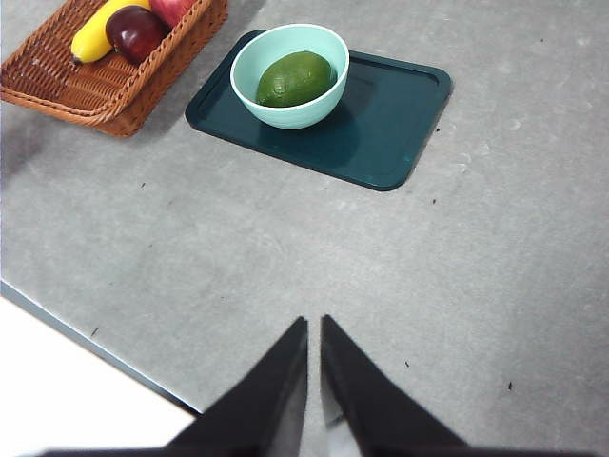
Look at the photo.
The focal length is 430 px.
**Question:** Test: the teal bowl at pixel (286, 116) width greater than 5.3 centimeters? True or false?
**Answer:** true

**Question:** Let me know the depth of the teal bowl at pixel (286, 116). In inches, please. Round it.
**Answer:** 16

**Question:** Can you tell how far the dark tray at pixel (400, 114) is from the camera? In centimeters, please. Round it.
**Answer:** 45

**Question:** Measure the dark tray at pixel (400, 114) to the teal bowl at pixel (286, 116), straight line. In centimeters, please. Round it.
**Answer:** 12

